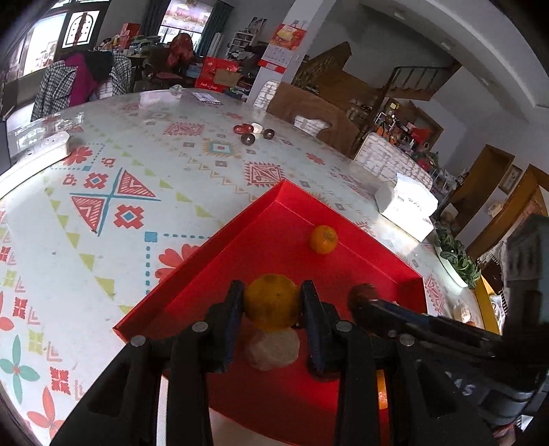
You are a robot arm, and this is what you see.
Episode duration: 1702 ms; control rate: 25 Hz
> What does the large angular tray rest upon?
The tray rests on a table covered with a patterned cloth.
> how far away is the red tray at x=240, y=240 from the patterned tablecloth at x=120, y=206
around 126 mm
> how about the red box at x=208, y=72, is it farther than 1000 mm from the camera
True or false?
true
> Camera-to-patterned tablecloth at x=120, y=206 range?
around 165 mm
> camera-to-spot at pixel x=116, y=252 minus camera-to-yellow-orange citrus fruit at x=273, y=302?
around 31 mm
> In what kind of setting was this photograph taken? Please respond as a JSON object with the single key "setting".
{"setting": "indoor room"}
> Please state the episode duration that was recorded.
The recorded episode duration is 1702 ms.
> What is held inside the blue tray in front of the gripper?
The tray in front of the gripper is red rather than blue, and it holds several round, fruit-like items.
